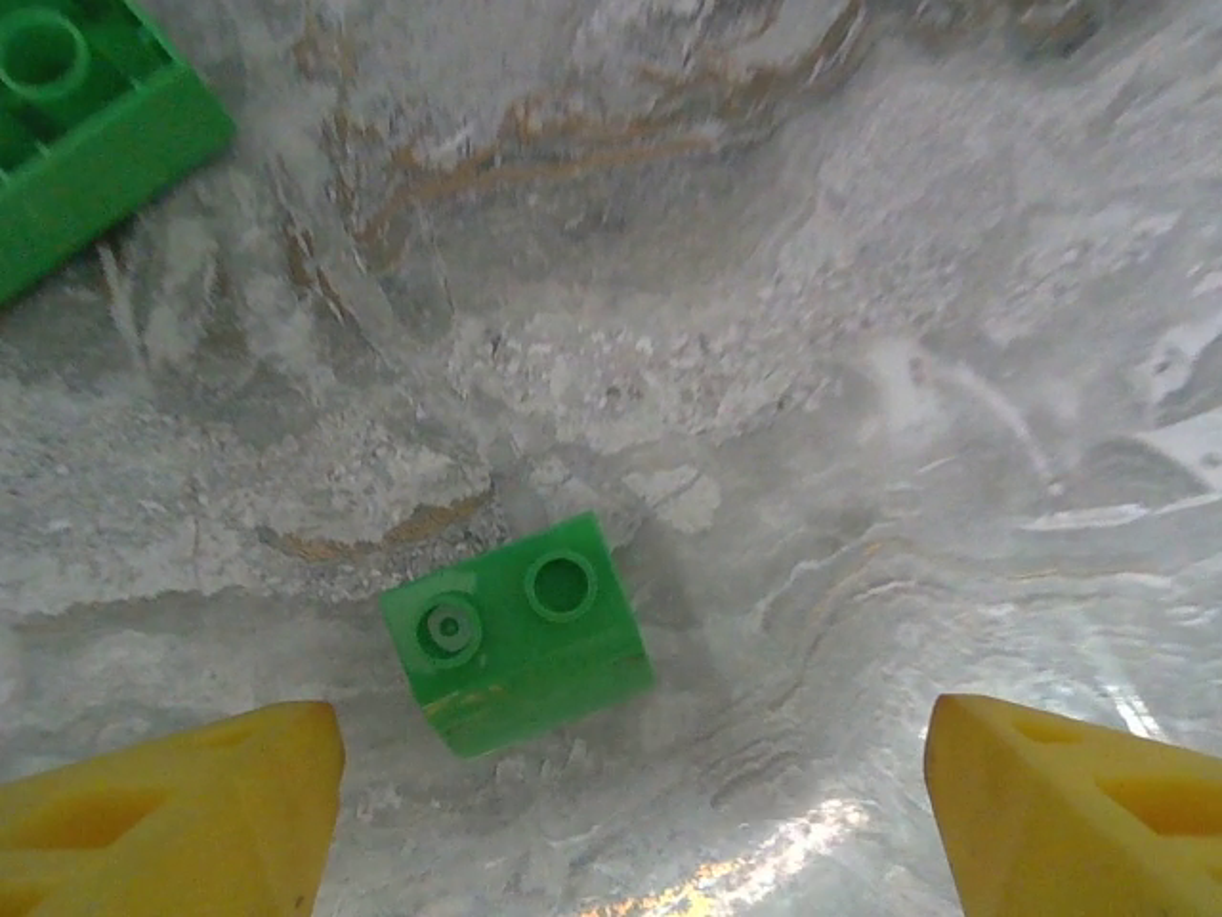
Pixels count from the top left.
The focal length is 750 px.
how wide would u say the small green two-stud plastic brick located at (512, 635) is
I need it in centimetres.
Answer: Around 3.1cm.
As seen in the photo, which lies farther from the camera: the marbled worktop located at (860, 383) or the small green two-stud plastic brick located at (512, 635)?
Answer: The marbled worktop.
